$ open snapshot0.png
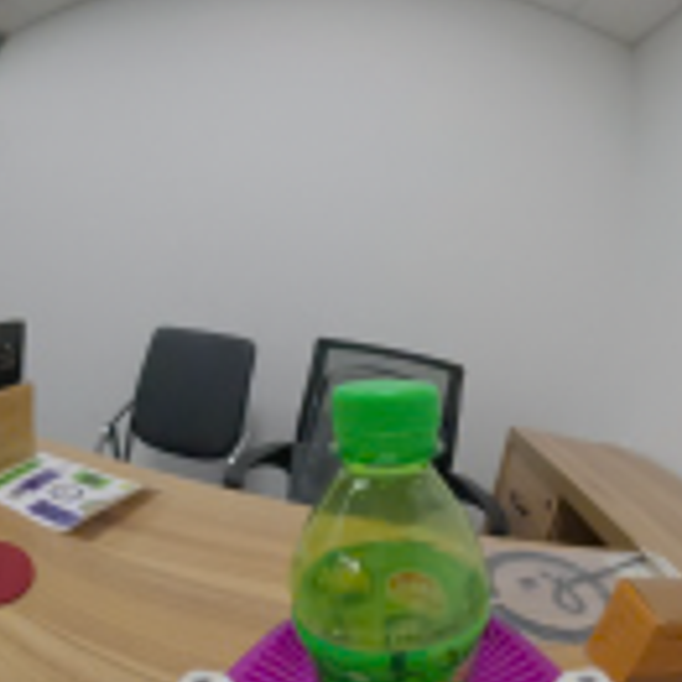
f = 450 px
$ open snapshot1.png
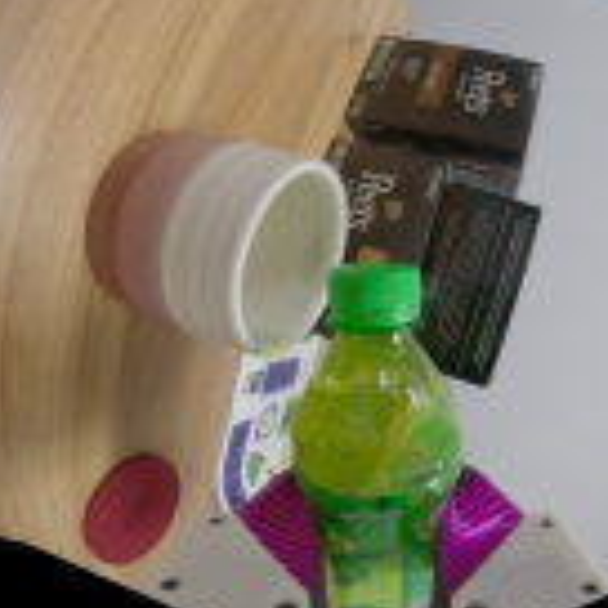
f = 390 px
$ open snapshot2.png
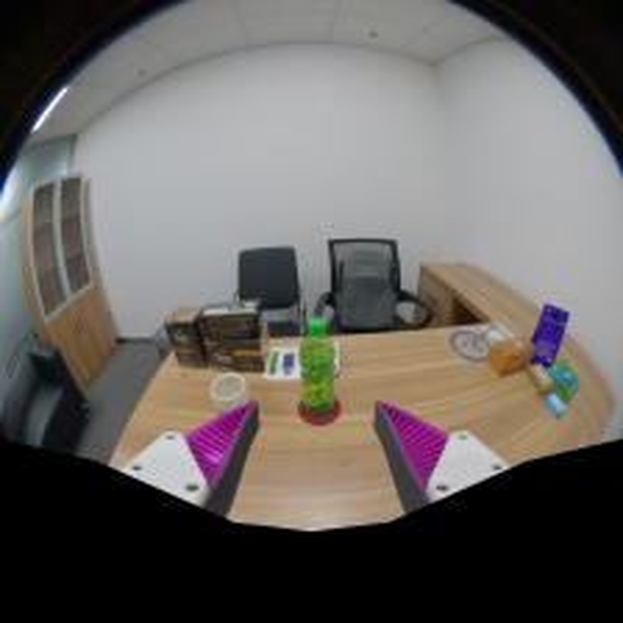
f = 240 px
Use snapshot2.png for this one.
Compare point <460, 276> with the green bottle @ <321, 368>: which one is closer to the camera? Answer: The green bottle @ <321, 368>.
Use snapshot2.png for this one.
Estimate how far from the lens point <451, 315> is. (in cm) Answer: 108.1 cm.
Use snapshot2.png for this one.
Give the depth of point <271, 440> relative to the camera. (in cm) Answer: 40.6 cm.
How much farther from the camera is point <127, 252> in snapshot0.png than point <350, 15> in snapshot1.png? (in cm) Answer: 137.7 cm.
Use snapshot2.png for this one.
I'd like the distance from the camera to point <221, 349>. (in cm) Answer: 55.4 cm.
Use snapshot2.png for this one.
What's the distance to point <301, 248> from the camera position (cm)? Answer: 167.6 cm.
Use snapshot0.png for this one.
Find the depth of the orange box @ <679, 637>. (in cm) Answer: 19.1 cm.
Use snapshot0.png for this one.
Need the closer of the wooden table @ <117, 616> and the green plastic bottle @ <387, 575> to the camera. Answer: The green plastic bottle.
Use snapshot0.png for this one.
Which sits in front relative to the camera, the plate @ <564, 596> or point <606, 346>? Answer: The plate @ <564, 596>.
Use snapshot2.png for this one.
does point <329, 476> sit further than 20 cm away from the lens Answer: Yes.
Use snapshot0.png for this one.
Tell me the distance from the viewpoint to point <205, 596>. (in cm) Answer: 29.0 cm.
